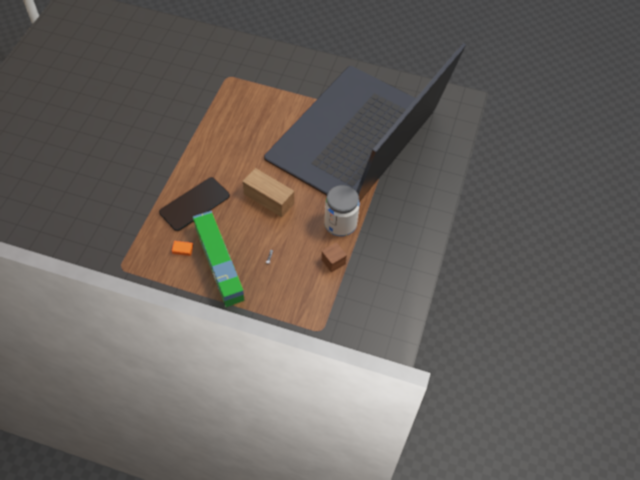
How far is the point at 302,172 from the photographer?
1.64m

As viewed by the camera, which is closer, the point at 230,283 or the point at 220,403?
the point at 220,403

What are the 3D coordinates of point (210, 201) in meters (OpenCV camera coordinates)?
(-0.235, -0.083, 1.593)

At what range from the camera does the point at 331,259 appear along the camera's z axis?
1488 millimetres

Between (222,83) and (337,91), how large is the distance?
0.915ft

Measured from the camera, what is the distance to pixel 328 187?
1.62 meters

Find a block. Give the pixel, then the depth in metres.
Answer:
[182, 248], 1.521 metres

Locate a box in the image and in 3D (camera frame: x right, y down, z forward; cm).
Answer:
(219, 259), at (-19.9, 3.9, 147.1)

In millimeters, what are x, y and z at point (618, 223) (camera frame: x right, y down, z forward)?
(950, -52, 2364)

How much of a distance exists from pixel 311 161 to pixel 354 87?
0.820 ft

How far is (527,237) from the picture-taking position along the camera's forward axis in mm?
2326

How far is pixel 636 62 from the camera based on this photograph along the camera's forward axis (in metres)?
2.76

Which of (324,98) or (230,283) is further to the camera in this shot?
(324,98)

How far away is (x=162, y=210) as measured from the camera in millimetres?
1577

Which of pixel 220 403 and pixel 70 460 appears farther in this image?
pixel 70 460

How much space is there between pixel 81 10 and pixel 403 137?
939mm

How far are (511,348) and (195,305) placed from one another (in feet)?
4.53

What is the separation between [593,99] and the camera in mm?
2655

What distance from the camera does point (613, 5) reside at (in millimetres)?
2933
